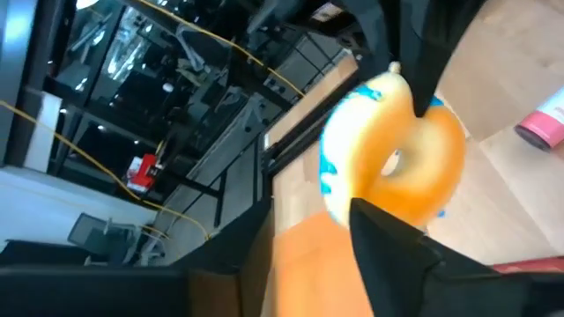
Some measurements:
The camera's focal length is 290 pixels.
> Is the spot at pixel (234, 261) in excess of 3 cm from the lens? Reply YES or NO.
YES
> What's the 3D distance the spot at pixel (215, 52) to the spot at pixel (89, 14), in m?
1.641
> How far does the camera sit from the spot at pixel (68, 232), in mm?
3704
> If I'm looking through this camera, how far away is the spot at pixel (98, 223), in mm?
3720
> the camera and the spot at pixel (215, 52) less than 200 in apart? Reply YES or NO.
YES
